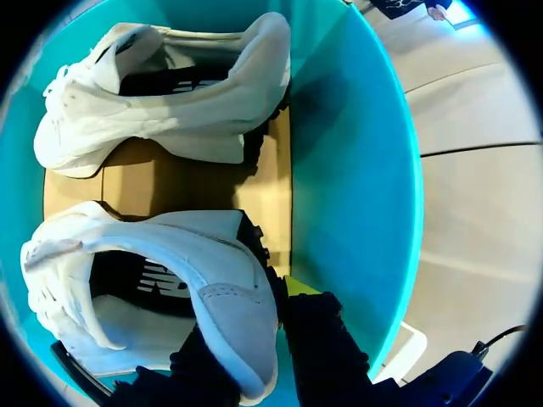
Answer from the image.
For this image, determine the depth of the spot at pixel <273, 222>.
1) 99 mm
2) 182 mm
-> 2
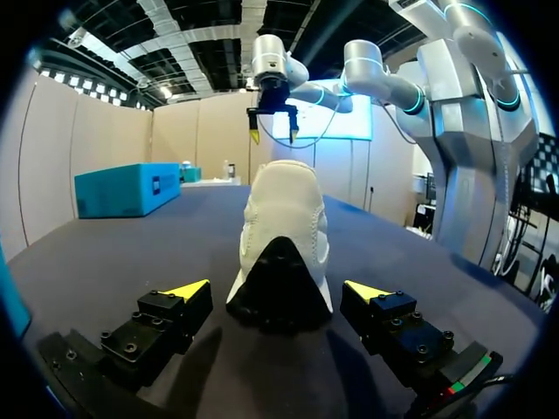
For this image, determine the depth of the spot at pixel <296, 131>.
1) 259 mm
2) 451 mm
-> 2
